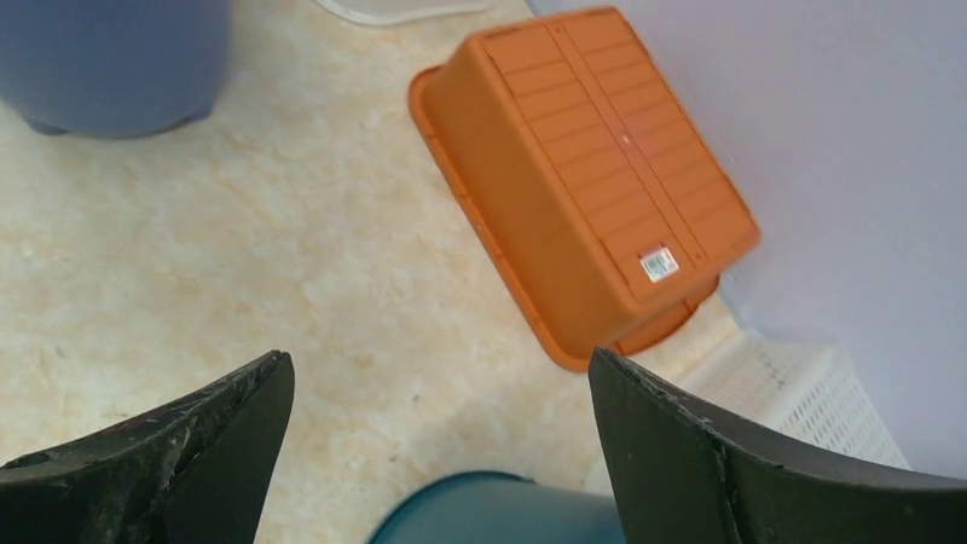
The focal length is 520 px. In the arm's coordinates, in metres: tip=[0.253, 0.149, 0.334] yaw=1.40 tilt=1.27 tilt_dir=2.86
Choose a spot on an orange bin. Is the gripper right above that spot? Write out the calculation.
Orange bin: at (602, 202)
Spot straight below the gripper: (303, 455)
Offset right in the picture ≈ 0.232 m
Offset up in the picture ≈ 0.226 m
Picture right, in the arm's axes = (cos(yaw), sin(yaw)) = (cos(1.40), sin(1.40)) = (0.170, 0.985)
Picture up, in the arm's axes = (-sin(yaw), cos(yaw)) = (-0.985, 0.170)
Move = offset right * picture right + offset up * picture up = 0.232 * (0.170, 0.985) + 0.226 * (-0.985, 0.170) = (-0.183, 0.267) m
Goal = tip + move = (0.253, 0.149) + (-0.183, 0.267) = (0.070, 0.416) m
Distance to move = sqrt((-0.183)^2 + 0.267^2) = 0.324 m
Lined up (within 0.02 m)? 0.324 >= 0.02, so no
